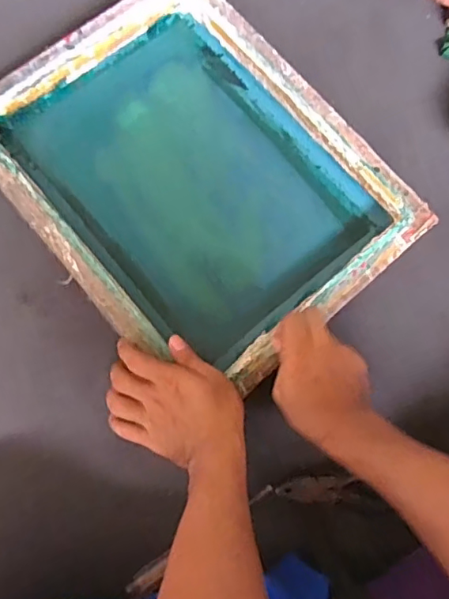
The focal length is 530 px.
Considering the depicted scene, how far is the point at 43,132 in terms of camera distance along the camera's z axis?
2.093ft

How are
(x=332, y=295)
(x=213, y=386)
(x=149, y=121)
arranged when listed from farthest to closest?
(x=149, y=121)
(x=332, y=295)
(x=213, y=386)

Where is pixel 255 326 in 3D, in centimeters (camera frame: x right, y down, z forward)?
(3.6, 3.0, 60.7)

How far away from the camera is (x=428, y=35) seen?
672mm

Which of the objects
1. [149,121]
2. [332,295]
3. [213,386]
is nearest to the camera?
[213,386]

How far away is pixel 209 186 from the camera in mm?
637

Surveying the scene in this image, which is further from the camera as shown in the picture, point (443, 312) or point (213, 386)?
point (443, 312)

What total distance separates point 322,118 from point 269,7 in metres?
0.213

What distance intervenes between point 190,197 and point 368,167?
21.4cm

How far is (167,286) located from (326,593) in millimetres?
346

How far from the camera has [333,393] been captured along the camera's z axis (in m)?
0.498

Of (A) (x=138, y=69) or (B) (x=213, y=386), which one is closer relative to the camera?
(B) (x=213, y=386)

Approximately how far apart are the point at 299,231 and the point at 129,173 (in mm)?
216

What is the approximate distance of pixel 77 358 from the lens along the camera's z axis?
24.32 inches

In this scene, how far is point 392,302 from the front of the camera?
1.953ft

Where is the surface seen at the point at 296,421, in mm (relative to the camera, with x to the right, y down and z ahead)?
(68, 115, 515)

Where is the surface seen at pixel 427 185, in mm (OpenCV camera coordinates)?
(247, -139, 629)

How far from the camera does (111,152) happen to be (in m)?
0.639

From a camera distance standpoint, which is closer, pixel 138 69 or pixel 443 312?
pixel 443 312

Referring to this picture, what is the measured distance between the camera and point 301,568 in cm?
54.3

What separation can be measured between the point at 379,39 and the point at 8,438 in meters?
0.677

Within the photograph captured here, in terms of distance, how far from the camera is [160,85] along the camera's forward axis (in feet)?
2.135

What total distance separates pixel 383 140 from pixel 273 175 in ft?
0.494
